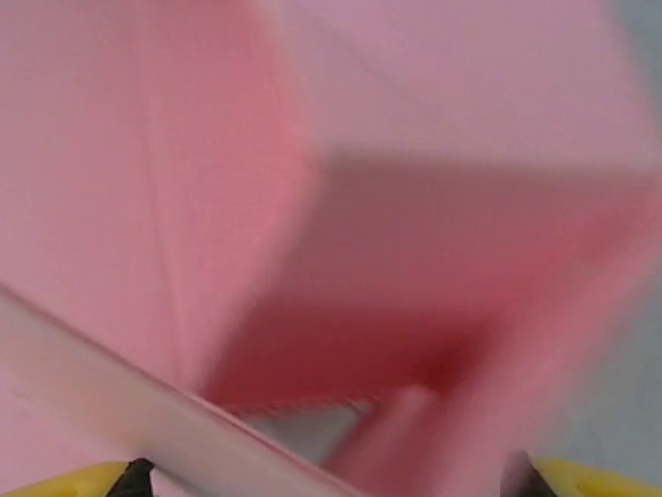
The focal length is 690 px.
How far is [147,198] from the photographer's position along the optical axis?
17.9cm

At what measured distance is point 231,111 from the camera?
186mm

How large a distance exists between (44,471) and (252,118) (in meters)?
0.101

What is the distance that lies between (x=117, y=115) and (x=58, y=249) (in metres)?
0.040

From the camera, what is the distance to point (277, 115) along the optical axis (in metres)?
0.186

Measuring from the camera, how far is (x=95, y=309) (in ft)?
0.557

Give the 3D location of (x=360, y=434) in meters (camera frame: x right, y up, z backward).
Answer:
(0.006, -0.041, -0.153)

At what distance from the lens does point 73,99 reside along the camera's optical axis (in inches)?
7.39

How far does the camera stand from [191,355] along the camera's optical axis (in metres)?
0.166

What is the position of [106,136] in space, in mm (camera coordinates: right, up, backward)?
(-60, 30, -184)

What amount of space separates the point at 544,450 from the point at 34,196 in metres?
0.140

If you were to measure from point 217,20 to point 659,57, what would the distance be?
11.8 centimetres

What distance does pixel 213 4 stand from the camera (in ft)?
0.643

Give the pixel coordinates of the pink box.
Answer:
[412,78]

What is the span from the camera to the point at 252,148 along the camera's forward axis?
18.3cm
